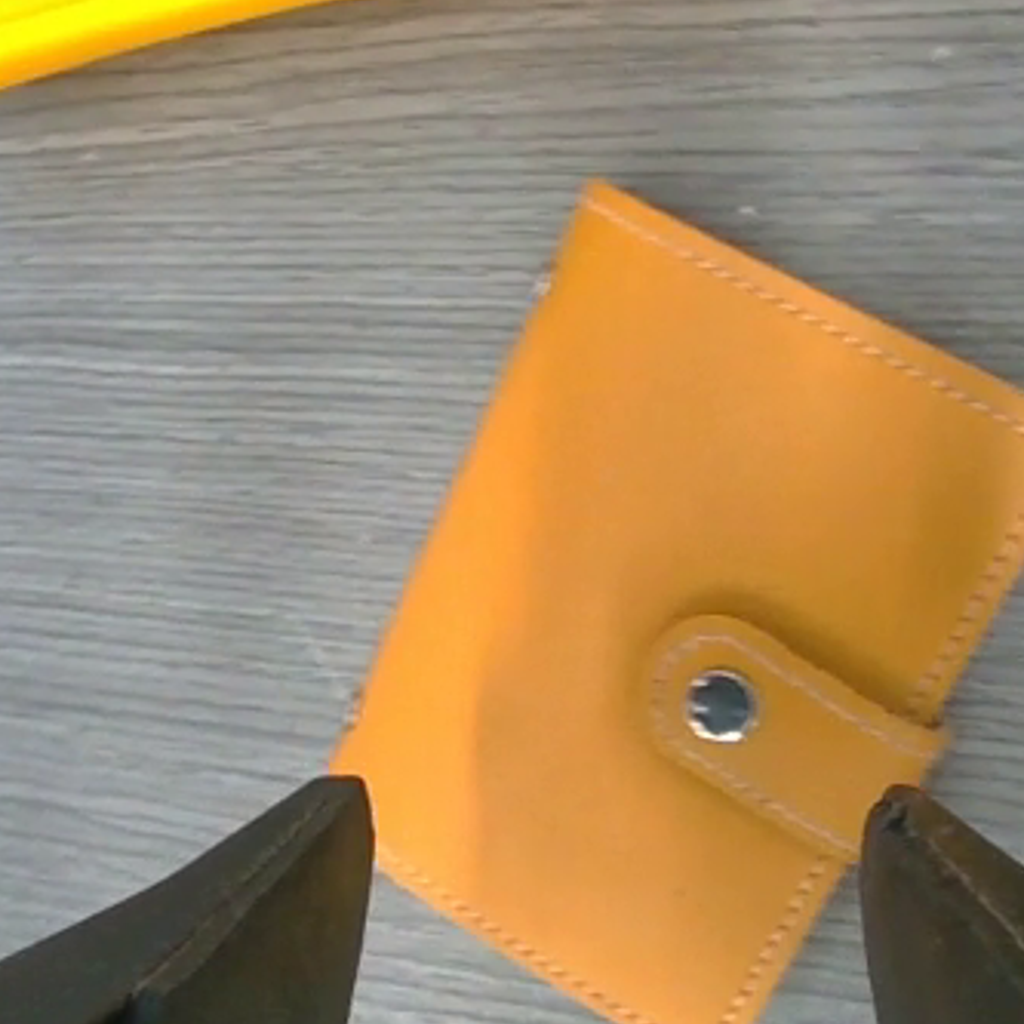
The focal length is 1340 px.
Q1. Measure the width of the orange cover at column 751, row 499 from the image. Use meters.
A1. 0.076 m

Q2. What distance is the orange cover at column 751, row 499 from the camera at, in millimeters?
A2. 175 mm

